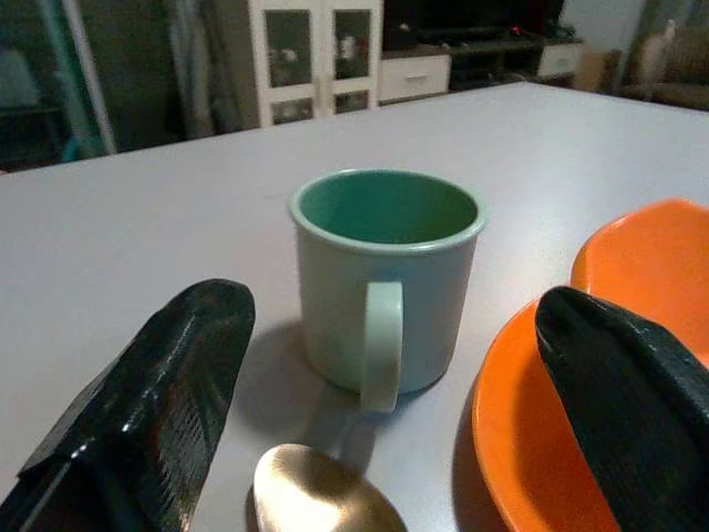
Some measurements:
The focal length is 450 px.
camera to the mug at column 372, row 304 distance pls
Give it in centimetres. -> 15.1
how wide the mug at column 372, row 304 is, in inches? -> 2.7
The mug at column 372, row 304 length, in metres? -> 0.103
